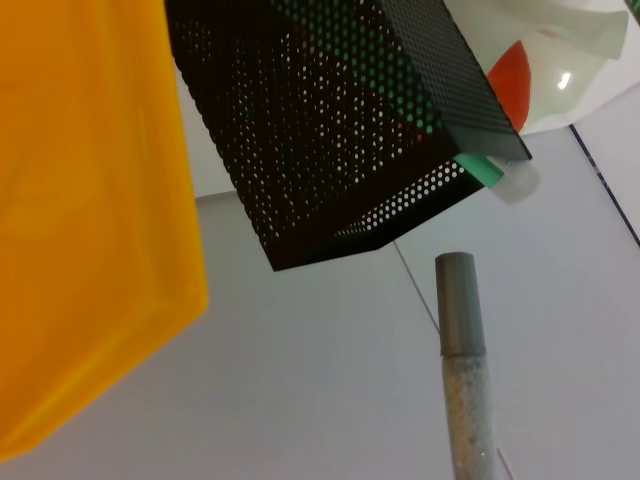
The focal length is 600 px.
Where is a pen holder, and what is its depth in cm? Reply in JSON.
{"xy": [330, 119], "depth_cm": 17.7}
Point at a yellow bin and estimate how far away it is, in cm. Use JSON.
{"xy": [81, 199], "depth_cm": 13.4}
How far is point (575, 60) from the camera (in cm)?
37.4
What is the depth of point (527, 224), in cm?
66.6
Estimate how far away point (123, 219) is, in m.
0.123
